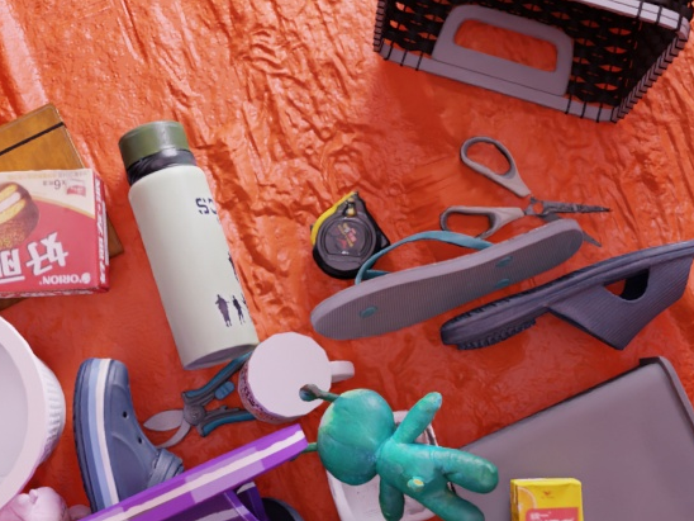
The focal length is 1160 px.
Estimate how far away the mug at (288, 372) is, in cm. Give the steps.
Edges: (248, 411), (322, 347)
Physical size across the view ≈ 9.0 cm
Size in the image = √((322 − 248)² + (411 − 347)²) = 98 px
Depth = focal length × physical size ÷ size in the image = 1160 × 9.0 ÷ 98 = 106.5 cm
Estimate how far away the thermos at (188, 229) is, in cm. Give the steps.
Edges: (144, 123), (223, 363)
Physical size across the view ≈ 23.8 cm
Size in the image = √((223 − 144)² + (363 − 123)²) = 253 px
Depth = focal length × physical size ÷ size in the image = 1160 × 23.8 ÷ 253 = 109.1 cm
